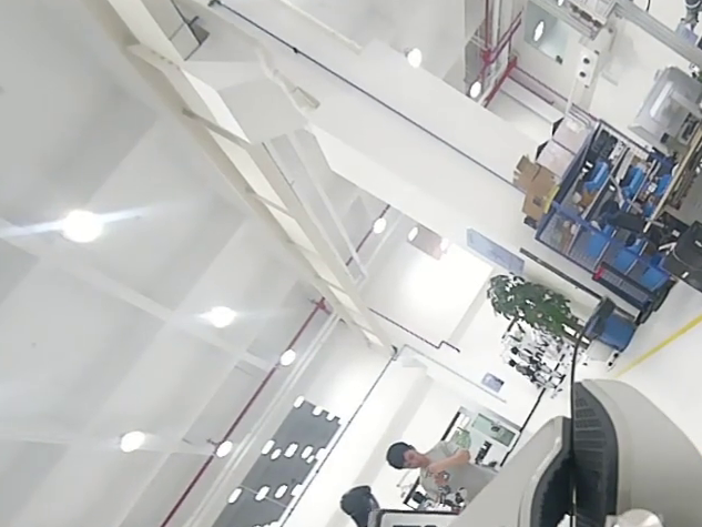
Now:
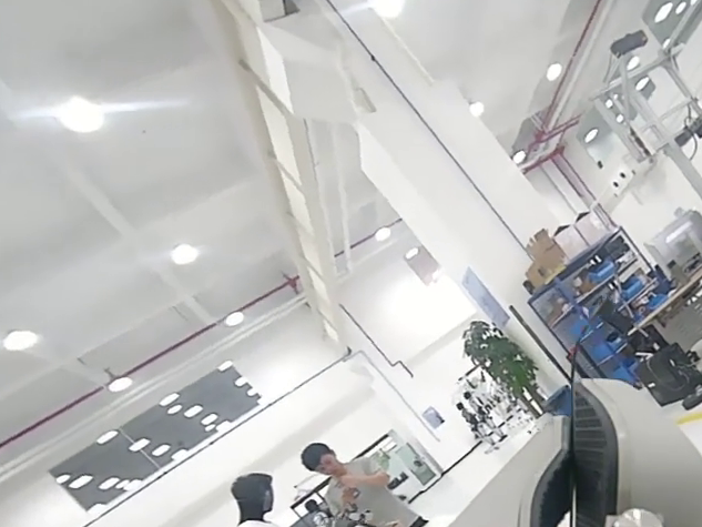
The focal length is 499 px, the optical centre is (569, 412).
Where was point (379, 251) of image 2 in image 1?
[383, 243]
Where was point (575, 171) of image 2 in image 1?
[536, 79]
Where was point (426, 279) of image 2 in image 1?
[435, 253]
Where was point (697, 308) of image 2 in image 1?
out of view
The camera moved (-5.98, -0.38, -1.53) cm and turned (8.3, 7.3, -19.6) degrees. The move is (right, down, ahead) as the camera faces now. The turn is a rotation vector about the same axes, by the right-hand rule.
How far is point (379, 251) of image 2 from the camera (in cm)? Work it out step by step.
Same point in image 1: (383, 243)
Lens distortion: small
Without the rotation = (383, 243) rotated by (-8.3, -7.3, 19.6) degrees = (376, 250)
Disparity in x = 376 - 379 = -3 px, too small to triangulate
Depth: about 817.8 cm
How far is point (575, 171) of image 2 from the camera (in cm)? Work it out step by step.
Same point in image 1: (536, 79)
Lens distortion: small
Without the rotation = (536, 79) rotated by (-8.3, -7.3, 19.6) degrees = (572, 170)
Disparity in x = 572 - 575 = -3 px, too small to triangulate
Depth: about 861.2 cm
